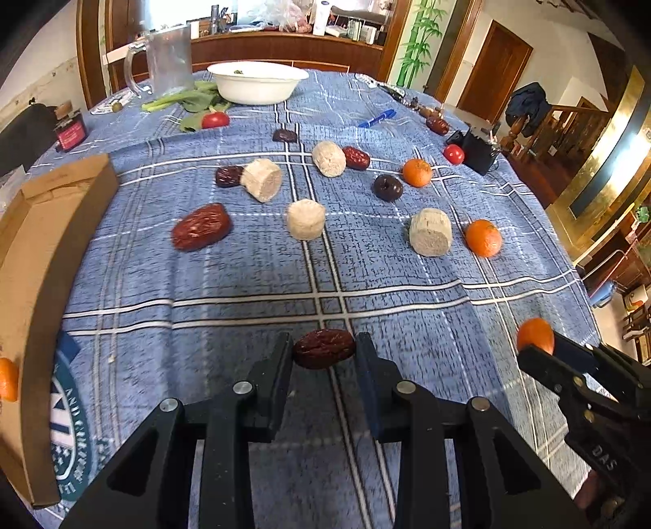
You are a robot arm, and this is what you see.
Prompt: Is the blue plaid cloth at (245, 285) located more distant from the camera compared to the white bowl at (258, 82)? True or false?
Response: false

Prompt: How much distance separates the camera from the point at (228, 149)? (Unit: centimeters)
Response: 21.8 cm

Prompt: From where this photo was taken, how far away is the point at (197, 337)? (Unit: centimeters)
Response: 12.7 cm

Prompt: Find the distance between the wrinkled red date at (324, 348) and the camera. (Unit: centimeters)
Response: 11.5 cm

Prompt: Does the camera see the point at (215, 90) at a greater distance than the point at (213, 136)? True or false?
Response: true

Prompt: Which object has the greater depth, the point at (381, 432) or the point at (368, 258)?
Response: the point at (368, 258)

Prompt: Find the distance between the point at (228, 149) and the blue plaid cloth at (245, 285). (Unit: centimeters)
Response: 15.8 cm

